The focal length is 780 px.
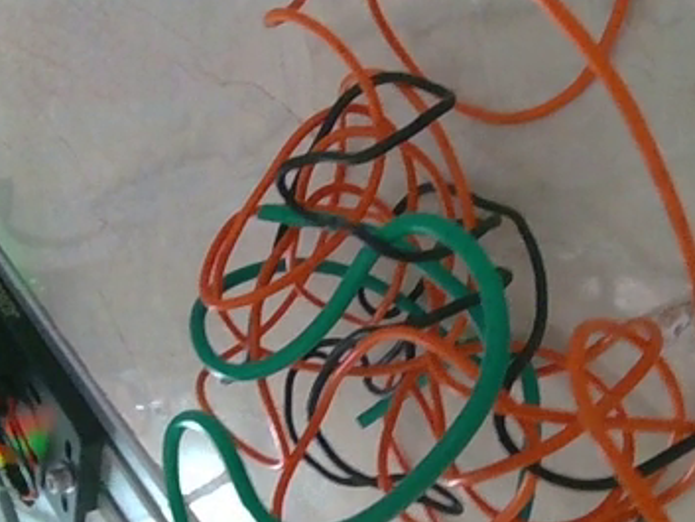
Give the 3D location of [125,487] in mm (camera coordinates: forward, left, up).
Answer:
(302, 89, -90)

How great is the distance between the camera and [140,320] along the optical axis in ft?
0.854

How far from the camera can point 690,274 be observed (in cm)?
11.4

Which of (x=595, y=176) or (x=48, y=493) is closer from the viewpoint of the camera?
(x=595, y=176)

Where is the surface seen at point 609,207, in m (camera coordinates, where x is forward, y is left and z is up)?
(0.125, -0.042, 0.008)

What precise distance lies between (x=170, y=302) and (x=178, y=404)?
0.118 ft

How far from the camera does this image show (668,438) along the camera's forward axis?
0.122m

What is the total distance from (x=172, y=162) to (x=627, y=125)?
0.141 meters

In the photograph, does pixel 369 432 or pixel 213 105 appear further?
pixel 213 105

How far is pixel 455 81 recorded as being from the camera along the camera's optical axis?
0.144m

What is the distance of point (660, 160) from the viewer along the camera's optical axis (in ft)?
0.375

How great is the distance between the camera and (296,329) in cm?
19.2

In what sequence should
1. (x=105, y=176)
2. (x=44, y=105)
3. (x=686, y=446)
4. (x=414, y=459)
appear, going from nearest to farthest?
1. (x=686, y=446)
2. (x=414, y=459)
3. (x=105, y=176)
4. (x=44, y=105)

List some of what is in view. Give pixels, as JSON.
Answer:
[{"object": "cables", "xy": [420, 343]}]

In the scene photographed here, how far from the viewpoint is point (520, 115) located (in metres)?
0.134

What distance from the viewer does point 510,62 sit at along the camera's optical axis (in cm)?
13.4

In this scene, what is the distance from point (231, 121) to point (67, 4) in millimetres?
94

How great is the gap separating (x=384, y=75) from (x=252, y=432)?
0.114m
